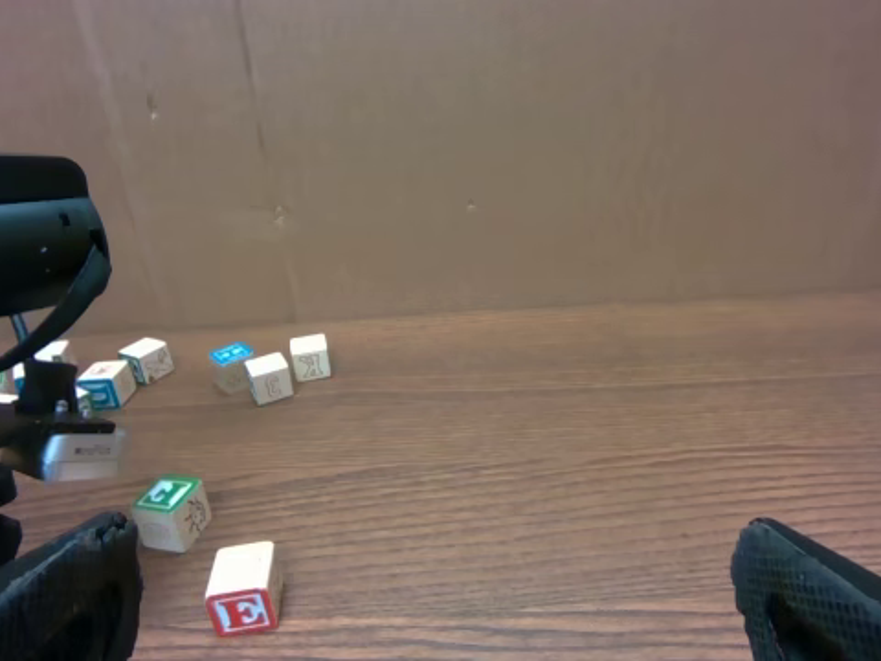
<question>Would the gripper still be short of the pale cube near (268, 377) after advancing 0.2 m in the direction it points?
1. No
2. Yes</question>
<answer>2</answer>
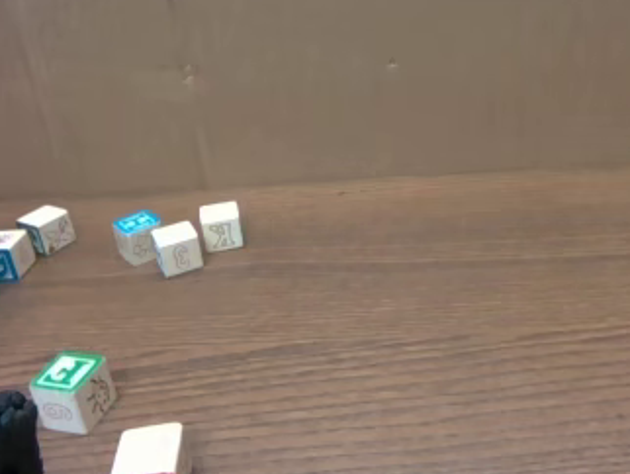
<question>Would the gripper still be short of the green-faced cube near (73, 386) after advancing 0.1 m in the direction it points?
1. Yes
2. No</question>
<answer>1</answer>
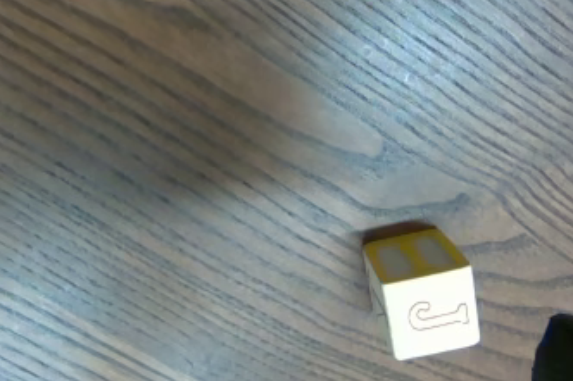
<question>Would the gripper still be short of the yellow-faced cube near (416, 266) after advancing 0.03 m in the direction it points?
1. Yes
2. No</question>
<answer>1</answer>
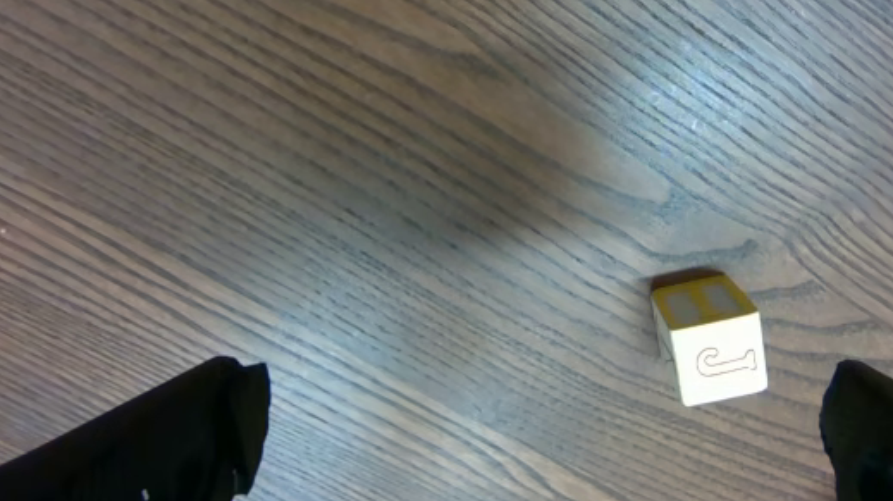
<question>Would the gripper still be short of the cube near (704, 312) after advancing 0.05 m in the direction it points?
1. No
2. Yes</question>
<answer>2</answer>
